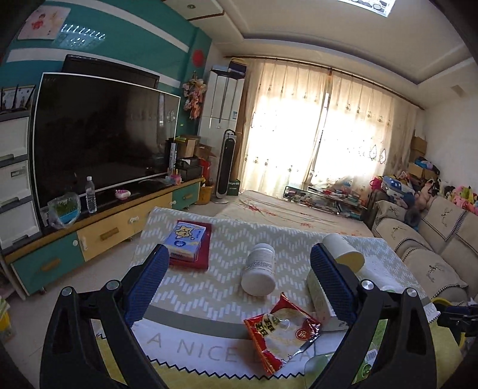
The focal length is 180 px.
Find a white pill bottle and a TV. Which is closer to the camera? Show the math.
White pill bottle: at (259, 269), depth ≈ 22.6 cm
TV: at (102, 138), depth ≈ 103.9 cm
Compare the depths: 22.6 < 103.9
Answer: white pill bottle
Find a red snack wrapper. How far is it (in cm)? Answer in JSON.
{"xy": [281, 329], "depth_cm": 16.9}
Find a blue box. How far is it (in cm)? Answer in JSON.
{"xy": [186, 241], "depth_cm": 27.8}
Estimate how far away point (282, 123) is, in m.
2.56
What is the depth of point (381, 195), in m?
1.88
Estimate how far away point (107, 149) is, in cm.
111.9
